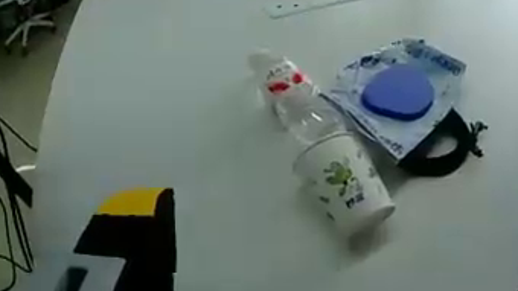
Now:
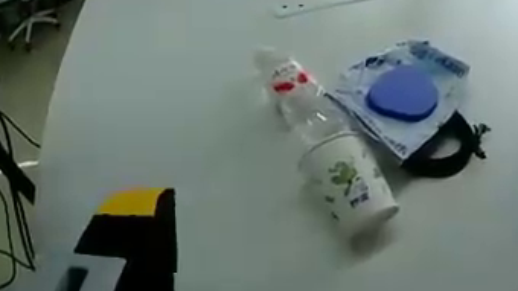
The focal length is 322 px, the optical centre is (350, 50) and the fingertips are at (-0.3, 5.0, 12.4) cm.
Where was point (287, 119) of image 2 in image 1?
[282, 120]
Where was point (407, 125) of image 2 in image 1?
[403, 124]
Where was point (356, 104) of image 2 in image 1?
[351, 103]
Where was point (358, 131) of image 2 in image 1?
[354, 131]
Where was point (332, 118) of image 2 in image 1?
[328, 118]
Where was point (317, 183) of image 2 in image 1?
[313, 184]
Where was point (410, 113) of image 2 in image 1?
[406, 112]
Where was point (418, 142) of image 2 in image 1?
[414, 141]
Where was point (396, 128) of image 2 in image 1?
[392, 127]
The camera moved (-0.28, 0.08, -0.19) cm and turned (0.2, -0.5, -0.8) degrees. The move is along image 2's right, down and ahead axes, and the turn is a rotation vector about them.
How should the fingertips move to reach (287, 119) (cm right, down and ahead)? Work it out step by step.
Match in image 1: (282, 120)
Lens distortion: small
Without the rotation = (282, 120) rotated by (-0.2, 0.5, 0.8) degrees = (284, 120)
Shift in x = 284 - 287 = -3 px, too small to triangulate
Depth ≈ 36.2 cm
Right of the camera ≈ -7.3 cm
Down from the camera ≈ 8.0 cm
From the fingertips = (right, down, depth) - fingertips = (-7.3, 8.0, 36.2) - (-0.3, 5.0, 12.4) = (-7.0, 3.0, 23.8) cm
Would the fingertips close on that exact spot? no
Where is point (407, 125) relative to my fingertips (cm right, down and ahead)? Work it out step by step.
Match in image 1: (403, 124)
Lens distortion: small
Without the rotation = (403, 124) rotated by (-0.2, 0.5, 0.8) degrees = (405, 126)
Shift in x = 405 - 407 = -2 px, too small to triangulate
Depth ≈ 34.3 cm
Right of the camera ≈ 6.3 cm
Down from the camera ≈ 8.2 cm
From the fingertips = (right, down, depth) - fingertips = (6.3, 8.2, 34.3) - (-0.3, 5.0, 12.4) = (6.6, 3.2, 21.9) cm
Would the fingertips close on that exact spot? no
